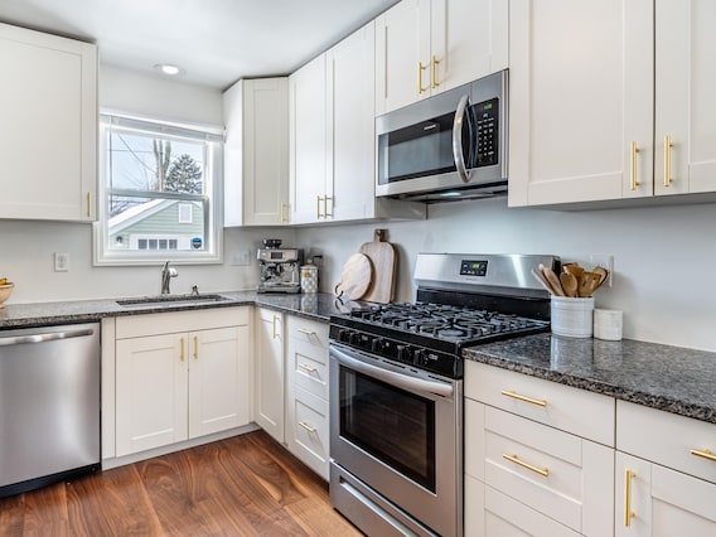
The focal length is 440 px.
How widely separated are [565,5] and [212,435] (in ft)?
9.26

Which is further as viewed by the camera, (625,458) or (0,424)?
(0,424)

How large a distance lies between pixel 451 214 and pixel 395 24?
97 centimetres

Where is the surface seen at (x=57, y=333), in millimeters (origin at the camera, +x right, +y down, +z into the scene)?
(-1516, 327, 2176)

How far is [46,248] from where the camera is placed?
264 cm

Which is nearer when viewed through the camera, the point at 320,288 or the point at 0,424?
the point at 0,424

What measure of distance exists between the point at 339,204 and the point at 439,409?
1.37 m

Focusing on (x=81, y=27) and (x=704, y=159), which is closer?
(x=704, y=159)

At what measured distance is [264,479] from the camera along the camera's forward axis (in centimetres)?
235

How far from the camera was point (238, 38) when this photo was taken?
251 cm

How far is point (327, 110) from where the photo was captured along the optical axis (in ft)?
8.67

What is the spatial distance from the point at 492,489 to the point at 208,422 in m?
1.85

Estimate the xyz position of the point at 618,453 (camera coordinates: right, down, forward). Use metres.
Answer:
(0.65, 0.46, 1.14)

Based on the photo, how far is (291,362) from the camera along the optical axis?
2.47 metres

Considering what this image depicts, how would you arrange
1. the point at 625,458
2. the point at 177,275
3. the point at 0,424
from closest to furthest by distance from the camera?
the point at 625,458 → the point at 0,424 → the point at 177,275

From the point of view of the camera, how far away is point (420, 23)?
2012mm

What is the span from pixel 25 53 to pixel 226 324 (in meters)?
1.84

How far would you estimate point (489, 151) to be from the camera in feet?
5.75

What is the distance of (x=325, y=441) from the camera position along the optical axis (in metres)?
2.18

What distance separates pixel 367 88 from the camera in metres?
2.33

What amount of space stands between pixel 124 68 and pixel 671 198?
3139 mm

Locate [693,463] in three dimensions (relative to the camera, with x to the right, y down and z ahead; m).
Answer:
(0.75, 0.43, 1.02)

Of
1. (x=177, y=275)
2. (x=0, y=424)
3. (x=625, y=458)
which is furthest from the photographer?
(x=177, y=275)
